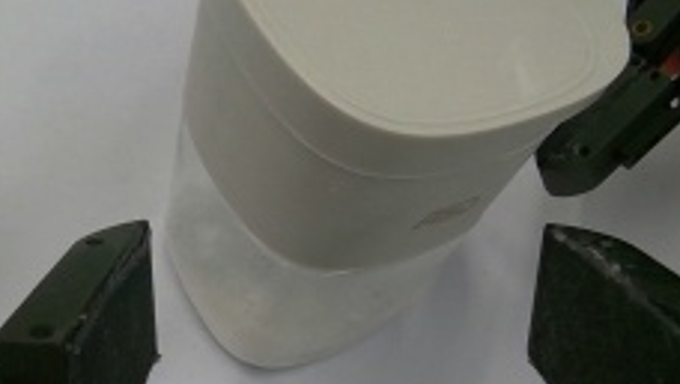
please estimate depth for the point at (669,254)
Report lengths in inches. About 11.2 in.
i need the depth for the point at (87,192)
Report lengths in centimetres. It's about 21.6 cm away.
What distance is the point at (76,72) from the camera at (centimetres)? About 24.6 cm.
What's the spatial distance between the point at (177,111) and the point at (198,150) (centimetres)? ~9.3 cm
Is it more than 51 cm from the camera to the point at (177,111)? No
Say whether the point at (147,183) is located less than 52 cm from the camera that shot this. Yes
